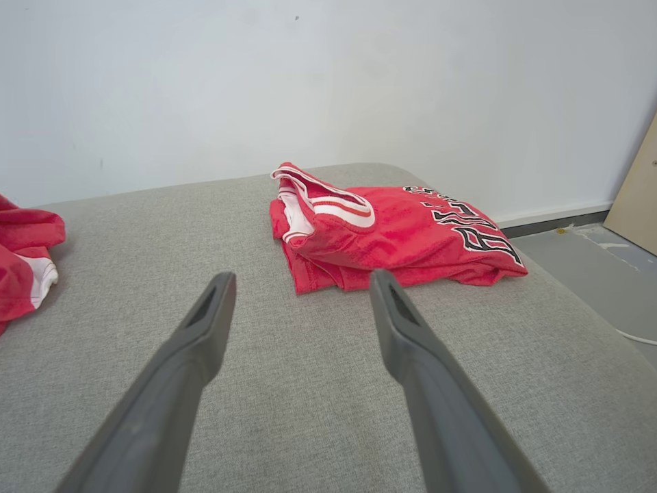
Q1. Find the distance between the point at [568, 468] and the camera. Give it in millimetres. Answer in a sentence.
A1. The depth of the point at [568, 468] is 173 mm.

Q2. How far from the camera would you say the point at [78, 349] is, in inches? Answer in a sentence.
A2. From the viewpoint of this photo, the point at [78, 349] is 8.6 in away.

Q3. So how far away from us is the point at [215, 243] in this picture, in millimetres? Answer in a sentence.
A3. Along the camera's viewing axis, the point at [215, 243] is 322 mm out.

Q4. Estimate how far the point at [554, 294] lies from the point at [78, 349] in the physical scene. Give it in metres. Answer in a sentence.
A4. In the real scene, the point at [78, 349] and the point at [554, 294] are separated by 0.369 m, point to point.

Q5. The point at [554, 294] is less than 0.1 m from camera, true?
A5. No.

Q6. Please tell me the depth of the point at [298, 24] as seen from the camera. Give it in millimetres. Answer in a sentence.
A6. In this image, the depth of the point at [298, 24] is roughly 583 mm.

